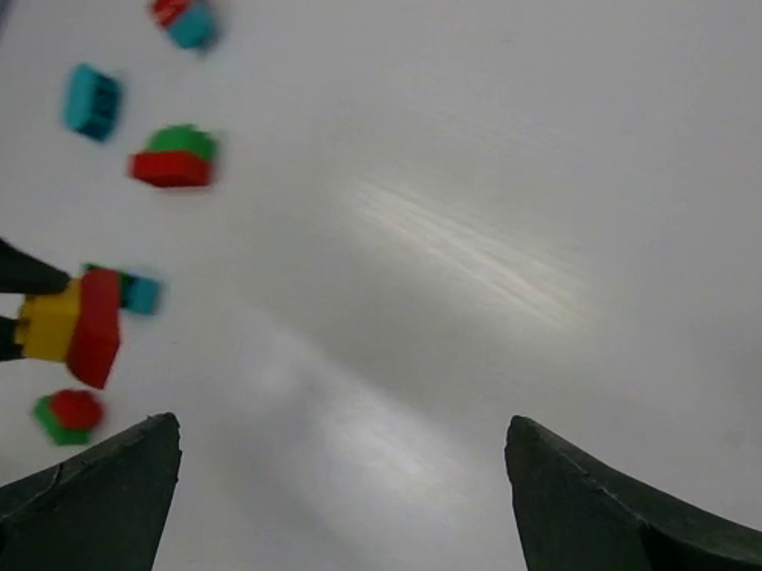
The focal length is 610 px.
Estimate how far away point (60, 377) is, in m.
0.57
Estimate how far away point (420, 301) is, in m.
0.40
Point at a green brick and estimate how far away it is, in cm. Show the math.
Location: (176, 136)
Edges: (153, 135), (214, 145)
Size in the image = √((214 − 153)² + (145 − 135)²) = 62 px
Real size ≈ 4.9 cm
Distance from the camera = focal length × real size ÷ size in the image = 610 × 4.9 ÷ 62 = 48.2 cm
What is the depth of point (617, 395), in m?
0.34
